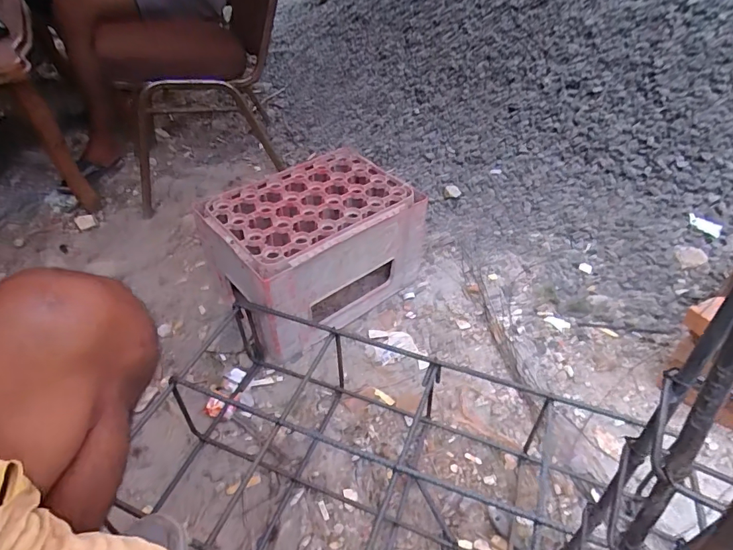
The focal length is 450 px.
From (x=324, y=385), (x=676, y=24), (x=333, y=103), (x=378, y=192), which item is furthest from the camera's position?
(x=333, y=103)

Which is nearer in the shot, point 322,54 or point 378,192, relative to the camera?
point 378,192

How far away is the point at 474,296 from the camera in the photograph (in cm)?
111.8

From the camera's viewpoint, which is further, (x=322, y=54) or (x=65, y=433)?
(x=322, y=54)

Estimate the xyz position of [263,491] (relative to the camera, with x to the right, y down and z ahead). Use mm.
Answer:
(-183, 384, 791)

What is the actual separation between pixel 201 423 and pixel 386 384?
1.239 feet

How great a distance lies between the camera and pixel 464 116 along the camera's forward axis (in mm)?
1743

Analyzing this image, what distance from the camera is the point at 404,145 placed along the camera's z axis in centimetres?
167.9

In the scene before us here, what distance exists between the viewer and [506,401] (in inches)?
35.41

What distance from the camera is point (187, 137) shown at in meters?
1.767

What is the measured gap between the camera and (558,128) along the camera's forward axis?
1.570 meters

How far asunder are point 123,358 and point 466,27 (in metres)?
2.172

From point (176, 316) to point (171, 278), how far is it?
0.131 metres

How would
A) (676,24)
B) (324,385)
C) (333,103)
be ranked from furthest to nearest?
(333,103), (676,24), (324,385)

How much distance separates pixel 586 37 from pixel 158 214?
1678mm

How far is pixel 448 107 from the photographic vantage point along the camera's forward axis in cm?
179.9

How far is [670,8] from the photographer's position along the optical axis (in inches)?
63.13

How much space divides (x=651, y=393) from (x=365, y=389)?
1.899 feet

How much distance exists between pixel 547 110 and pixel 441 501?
141.5cm

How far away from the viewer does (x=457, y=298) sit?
3.649 feet

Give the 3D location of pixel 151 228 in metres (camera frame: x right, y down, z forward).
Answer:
(-0.643, -0.140, 1.330)

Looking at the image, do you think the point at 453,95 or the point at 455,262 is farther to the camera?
the point at 453,95

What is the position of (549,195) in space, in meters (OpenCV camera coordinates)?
(0.586, -0.254, 1.430)
